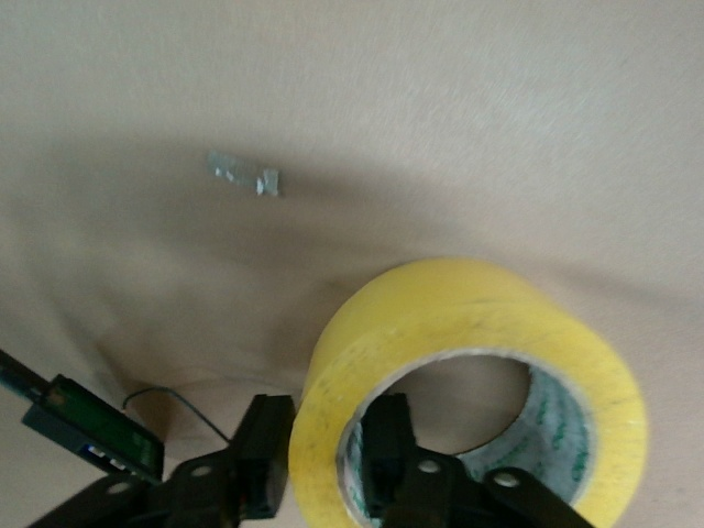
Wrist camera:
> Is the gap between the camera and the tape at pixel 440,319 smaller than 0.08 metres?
No.
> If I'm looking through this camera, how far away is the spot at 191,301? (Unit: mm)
175 millimetres.
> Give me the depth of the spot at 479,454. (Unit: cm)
18.7 centimetres.
